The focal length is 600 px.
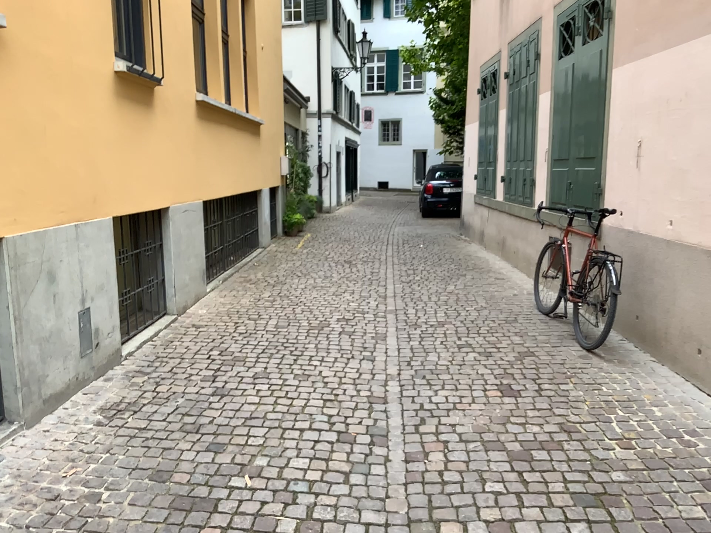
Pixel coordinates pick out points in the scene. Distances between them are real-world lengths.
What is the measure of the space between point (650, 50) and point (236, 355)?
3.74 meters

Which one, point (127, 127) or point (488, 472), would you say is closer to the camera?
point (488, 472)

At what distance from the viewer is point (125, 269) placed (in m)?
4.45

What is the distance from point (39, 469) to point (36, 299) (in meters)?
0.94

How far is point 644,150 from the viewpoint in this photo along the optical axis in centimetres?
438

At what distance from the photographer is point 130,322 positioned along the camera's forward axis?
14.9 ft

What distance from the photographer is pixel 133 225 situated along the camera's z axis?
15.4 ft

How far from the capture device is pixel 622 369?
4098mm

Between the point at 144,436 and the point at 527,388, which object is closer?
the point at 144,436

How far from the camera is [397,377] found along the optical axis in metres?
4.09

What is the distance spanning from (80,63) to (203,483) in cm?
263

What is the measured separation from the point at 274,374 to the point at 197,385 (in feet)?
1.74

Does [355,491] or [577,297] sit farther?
[577,297]

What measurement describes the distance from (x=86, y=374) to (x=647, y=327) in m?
3.92

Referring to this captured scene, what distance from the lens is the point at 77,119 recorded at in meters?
3.66

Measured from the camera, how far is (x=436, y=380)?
13.2 ft

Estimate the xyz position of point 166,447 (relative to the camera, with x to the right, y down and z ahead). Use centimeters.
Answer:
(-93, 92, 304)

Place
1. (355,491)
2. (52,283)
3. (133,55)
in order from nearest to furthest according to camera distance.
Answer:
(355,491), (52,283), (133,55)

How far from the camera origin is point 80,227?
147 inches

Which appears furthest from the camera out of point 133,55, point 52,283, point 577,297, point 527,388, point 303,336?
point 303,336

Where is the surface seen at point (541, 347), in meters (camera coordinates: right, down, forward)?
(1.50, 0.63, 4.67)

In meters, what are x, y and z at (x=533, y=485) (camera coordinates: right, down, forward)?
(0.83, 0.99, 2.70)

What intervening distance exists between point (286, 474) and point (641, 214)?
3.26 meters
